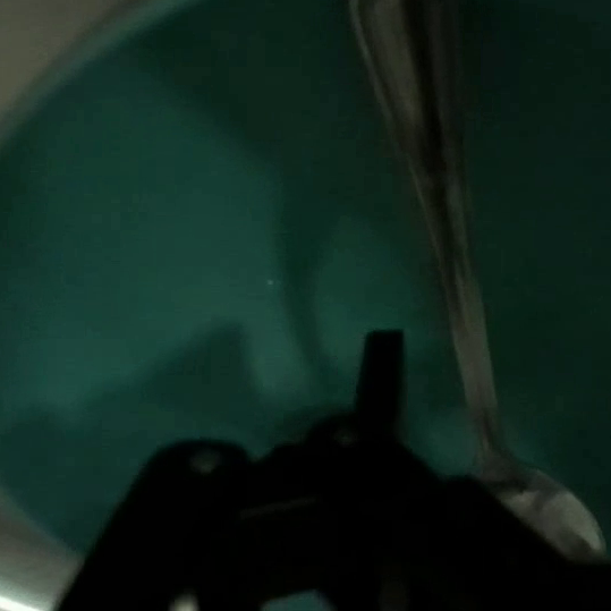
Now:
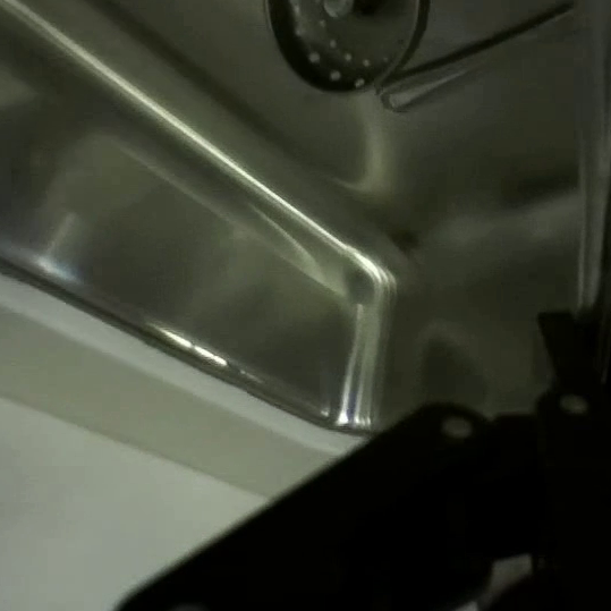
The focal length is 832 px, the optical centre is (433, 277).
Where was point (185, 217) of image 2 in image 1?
out of view
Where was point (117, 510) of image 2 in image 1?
out of view
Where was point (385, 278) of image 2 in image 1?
out of view
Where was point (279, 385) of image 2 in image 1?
out of view
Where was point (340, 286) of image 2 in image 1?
out of view
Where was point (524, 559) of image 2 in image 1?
on the gripper
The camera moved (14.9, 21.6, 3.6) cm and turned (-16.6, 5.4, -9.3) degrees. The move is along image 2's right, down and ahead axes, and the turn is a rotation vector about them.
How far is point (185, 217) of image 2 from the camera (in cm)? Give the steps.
Same point in image 1: out of view, so can't triangulate
Estimated depth ~ 45.2 cm
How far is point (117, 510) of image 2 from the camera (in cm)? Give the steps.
Same point in image 1: out of view, so can't triangulate
Estimated depth ~ 51.2 cm
